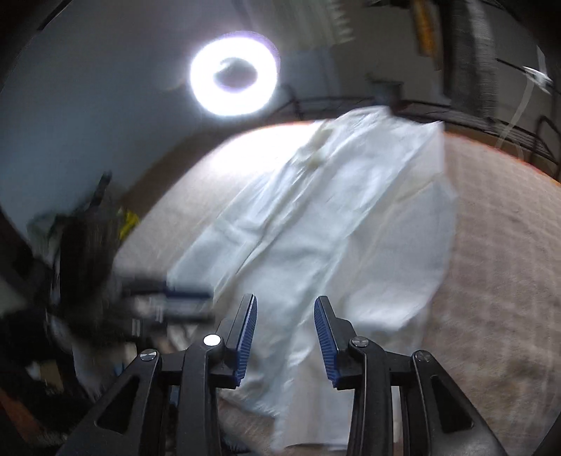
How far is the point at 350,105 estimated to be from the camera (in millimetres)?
817

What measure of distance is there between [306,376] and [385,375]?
0.126m

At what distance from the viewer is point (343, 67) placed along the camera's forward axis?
0.996 m

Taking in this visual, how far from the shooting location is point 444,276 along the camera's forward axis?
0.176 m

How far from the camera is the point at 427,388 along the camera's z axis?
0.153 feet

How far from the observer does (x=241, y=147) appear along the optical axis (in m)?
0.583

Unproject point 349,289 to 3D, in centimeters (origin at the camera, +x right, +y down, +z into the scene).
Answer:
(6.7, 4.5, 20.4)

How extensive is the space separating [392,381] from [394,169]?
1.015 feet

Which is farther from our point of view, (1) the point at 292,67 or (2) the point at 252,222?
(1) the point at 292,67

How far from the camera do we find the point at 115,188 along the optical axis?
1877mm

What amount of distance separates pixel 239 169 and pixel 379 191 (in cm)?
33.0

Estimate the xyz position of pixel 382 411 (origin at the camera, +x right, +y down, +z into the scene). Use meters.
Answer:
(0.029, 0.048, 0.043)

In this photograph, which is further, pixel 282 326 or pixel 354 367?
pixel 282 326

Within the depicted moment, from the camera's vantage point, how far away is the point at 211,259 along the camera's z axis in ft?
0.984

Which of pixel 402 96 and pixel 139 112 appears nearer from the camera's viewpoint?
pixel 402 96

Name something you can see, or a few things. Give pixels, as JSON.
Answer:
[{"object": "ring light", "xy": [233, 72]}]

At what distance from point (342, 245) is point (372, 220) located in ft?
0.160

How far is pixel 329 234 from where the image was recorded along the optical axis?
25.6 centimetres
